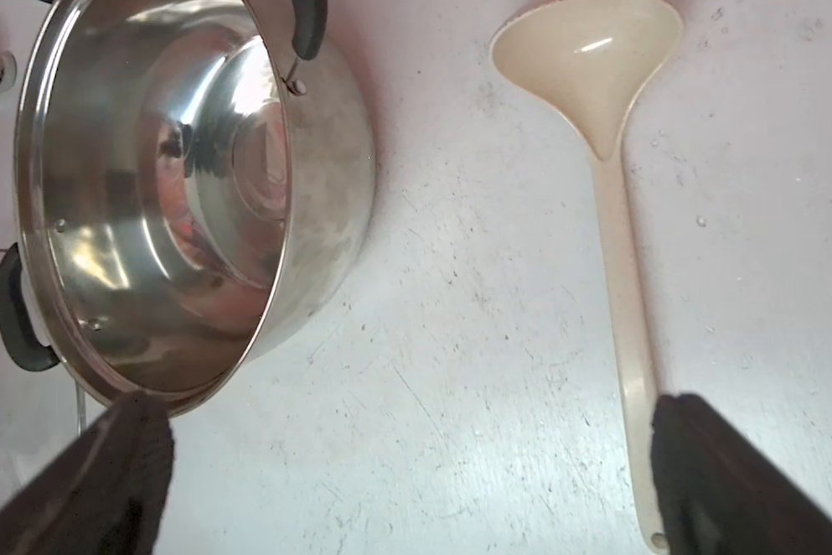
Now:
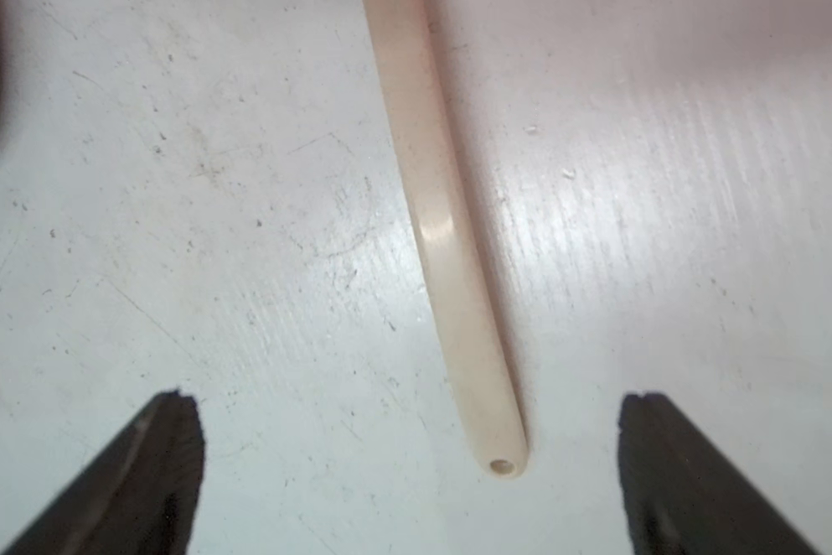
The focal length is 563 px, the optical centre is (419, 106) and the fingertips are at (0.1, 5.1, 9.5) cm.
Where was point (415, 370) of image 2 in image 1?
[601, 456]
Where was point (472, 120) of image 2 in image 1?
[652, 289]
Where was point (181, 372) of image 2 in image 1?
[427, 441]
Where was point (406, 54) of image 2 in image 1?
[619, 245]
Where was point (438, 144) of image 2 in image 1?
[634, 298]
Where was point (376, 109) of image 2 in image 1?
[596, 274]
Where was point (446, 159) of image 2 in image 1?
[638, 309]
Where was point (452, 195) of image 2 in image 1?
[640, 331]
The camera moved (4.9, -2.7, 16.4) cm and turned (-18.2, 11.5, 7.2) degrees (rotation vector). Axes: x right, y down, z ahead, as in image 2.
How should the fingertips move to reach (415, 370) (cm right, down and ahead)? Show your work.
In image 1: (601, 456)
Lens distortion: small, but non-square pixels can throw off triangulation
Depth by eye ≈ 20.7 cm
Right of the camera ≈ -0.2 cm
Down from the camera ≈ 9.1 cm
Offset = (right, down, depth) − fingertips = (-0.2, 9.1, 20.7) − (0.1, 5.1, 9.5) = (-0.3, 4.0, 11.2) cm
Between the fingers? no
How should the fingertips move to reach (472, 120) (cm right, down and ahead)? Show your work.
In image 1: (652, 289)
Lens distortion: small
Without the rotation = (652, 289) rotated by (18.2, -11.5, -7.2) degrees = (529, 78)
Disparity in x = 529 − 472 = 57 px
Pixels from centre = 529 − 419 = 110 px
Depth = (focal length × move right − pixels from centre × move ahead) ÷ disparity = (563 × 4.9 − 110 × 16.4) ÷ 57 = (2758.7 − 1804) ÷ 57 = 954.7 ÷ 57 = 16.7 cm
Right of the camera = (x − centre x) × depth ÷ focal length = (472 − 419) × 16.7 ÷ 563 = 1.6 cm
Down from the camera = (y − centre y) × depth ÷ focal length = (120 − 106) × 16.7 ÷ 563 = 0.4 cm
Offset = (right, down, depth) − fingertips = (1.6, 0.4, 16.7) − (0.1, 5.1, 9.5) = (1.5, -4.7, 7.2) cm
Between the fingers? no
